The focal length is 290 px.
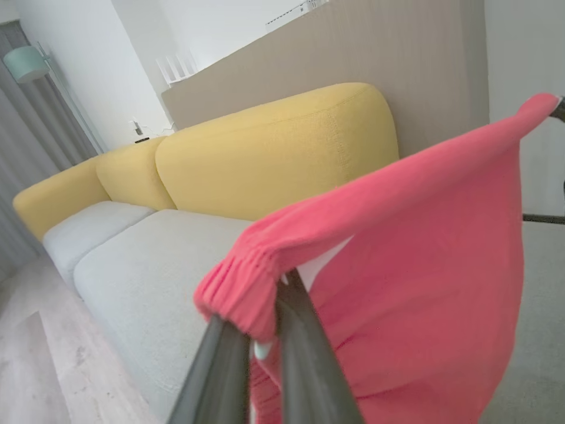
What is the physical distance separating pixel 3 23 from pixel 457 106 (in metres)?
3.66

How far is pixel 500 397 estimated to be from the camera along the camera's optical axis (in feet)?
1.05

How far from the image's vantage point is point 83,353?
1183 millimetres

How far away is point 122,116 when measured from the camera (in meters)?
2.10

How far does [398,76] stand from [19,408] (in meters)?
1.81

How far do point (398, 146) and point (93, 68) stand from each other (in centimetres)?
217.4

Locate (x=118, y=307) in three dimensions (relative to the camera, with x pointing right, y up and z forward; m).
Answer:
(-0.482, -0.279, 0.795)

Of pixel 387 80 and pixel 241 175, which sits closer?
pixel 387 80

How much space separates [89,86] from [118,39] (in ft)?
2.80

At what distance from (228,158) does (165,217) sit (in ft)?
1.79

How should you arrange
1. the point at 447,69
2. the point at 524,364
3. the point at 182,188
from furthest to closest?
1. the point at 182,188
2. the point at 447,69
3. the point at 524,364

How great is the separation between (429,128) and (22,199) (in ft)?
8.60

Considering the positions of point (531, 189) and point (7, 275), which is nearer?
point (531, 189)

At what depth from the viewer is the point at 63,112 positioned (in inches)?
108.79

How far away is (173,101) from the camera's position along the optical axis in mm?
1612

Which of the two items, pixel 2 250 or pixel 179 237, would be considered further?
pixel 2 250

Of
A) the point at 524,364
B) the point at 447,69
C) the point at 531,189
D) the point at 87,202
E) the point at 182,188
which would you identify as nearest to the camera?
the point at 524,364

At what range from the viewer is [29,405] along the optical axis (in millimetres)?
994

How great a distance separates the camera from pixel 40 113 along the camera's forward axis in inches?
103.33

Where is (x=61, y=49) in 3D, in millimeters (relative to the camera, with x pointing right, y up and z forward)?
(-1761, 1302, 2169)

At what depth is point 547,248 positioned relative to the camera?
1.667 ft

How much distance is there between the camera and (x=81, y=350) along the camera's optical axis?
1200mm

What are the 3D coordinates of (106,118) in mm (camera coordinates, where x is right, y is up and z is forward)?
(-1454, 776, 2301)
